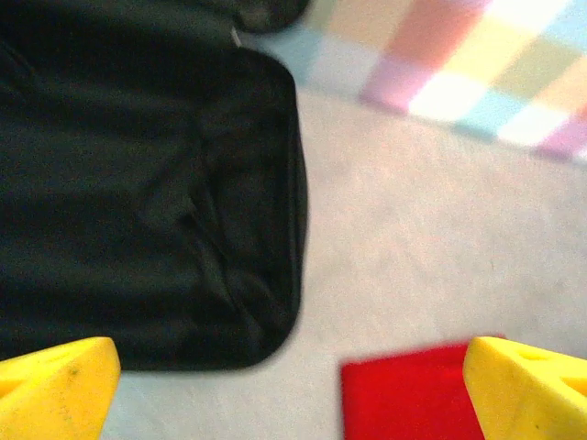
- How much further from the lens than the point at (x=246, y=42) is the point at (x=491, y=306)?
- 7.2 cm
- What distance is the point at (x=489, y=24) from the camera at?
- 44.9 cm
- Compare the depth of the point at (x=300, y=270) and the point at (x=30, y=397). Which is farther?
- the point at (x=300, y=270)
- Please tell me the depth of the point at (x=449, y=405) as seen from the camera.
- 35.1 cm
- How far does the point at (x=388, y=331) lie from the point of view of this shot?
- 38.8 cm
